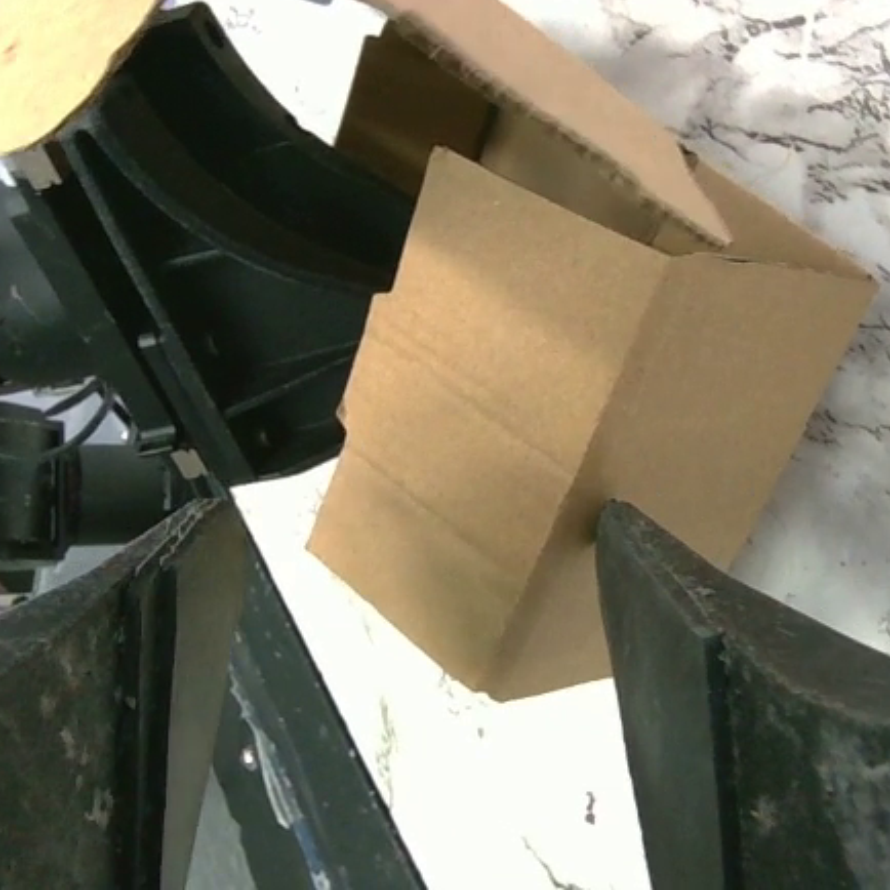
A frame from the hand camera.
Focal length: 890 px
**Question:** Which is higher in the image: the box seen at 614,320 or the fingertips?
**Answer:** the box seen at 614,320

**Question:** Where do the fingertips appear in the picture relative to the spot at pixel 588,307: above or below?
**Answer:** below

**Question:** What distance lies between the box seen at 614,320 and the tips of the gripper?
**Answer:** ~0.046m

